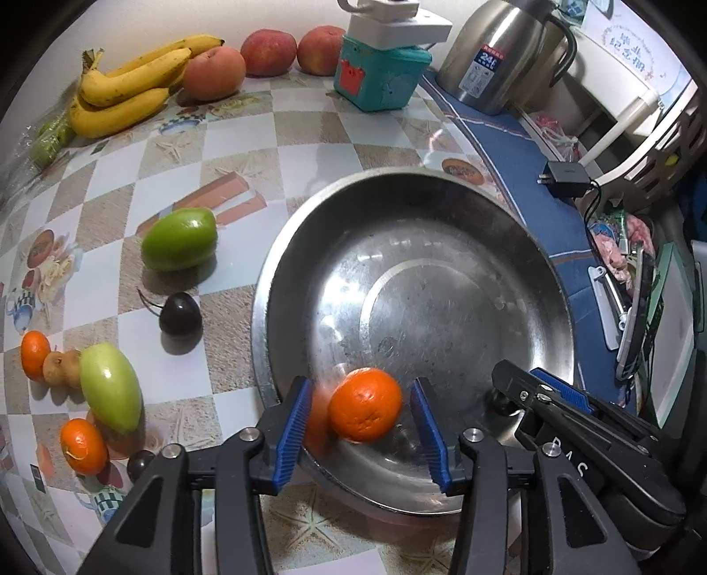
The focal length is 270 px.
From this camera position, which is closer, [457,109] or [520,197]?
[520,197]

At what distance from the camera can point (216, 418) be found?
131 millimetres

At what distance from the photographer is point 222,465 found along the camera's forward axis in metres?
0.06

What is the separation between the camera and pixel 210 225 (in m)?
0.13

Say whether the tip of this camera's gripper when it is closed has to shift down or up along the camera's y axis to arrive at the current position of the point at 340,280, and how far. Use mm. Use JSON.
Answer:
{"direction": "up", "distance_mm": 54}

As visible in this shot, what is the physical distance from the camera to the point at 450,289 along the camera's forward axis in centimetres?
19.1

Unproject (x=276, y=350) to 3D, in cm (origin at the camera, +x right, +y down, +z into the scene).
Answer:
(-3.9, 1.9, 12.5)

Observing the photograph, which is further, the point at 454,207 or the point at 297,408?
the point at 454,207

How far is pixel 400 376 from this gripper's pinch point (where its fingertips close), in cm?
4.2

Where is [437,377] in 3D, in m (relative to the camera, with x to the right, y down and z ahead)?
(0.052, 0.043, 0.169)

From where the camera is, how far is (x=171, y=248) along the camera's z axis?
0.12 metres

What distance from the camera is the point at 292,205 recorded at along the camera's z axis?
0.18 m

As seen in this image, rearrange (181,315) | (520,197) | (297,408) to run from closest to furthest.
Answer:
(297,408)
(181,315)
(520,197)

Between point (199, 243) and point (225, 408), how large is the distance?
0.310 feet

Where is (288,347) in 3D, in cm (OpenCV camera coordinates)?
(-3.6, 1.8, 13.5)

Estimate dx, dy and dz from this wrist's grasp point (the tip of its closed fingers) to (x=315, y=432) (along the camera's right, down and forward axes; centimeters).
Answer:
(-2.1, 2.5, -0.5)

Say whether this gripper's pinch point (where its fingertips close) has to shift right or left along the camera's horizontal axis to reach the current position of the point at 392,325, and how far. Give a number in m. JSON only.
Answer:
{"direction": "right", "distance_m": 0.022}

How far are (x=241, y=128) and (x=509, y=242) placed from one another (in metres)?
0.26

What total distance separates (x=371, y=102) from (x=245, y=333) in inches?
10.17

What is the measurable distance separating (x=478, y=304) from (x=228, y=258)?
18.1 centimetres

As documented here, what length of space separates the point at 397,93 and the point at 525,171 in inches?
7.88

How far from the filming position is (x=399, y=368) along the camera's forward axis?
164 mm

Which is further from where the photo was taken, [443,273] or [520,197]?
[520,197]

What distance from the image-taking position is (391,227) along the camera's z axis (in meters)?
0.19

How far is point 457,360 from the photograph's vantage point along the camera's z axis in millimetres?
175

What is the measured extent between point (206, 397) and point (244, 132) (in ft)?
0.72

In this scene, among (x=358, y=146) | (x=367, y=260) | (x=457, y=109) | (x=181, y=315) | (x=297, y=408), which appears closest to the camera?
(x=297, y=408)
